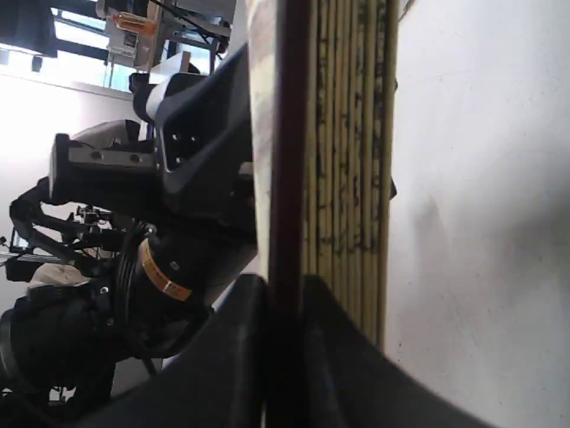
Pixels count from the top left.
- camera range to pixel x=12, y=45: 325.1 centimetres.
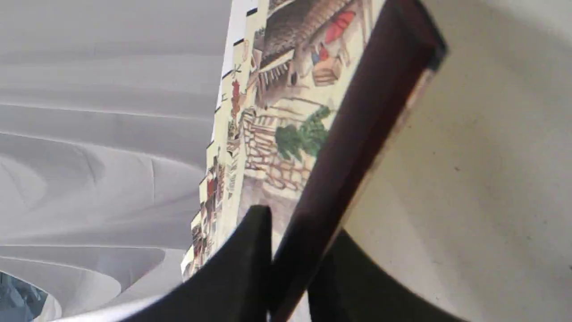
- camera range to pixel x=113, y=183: 173.4 centimetres.
